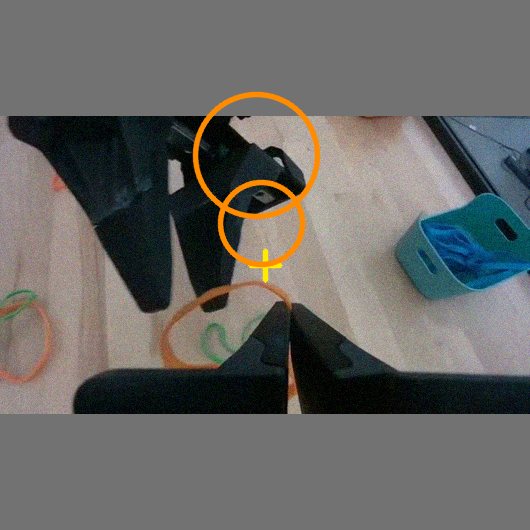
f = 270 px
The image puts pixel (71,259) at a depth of 25.8 cm.
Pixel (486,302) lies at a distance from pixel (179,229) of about 39.0 cm.
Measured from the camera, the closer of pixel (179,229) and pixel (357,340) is pixel (179,229).
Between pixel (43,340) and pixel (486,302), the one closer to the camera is pixel (43,340).
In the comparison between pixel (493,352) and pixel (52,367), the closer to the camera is pixel (52,367).
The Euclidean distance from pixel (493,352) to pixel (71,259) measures 46.9 cm.
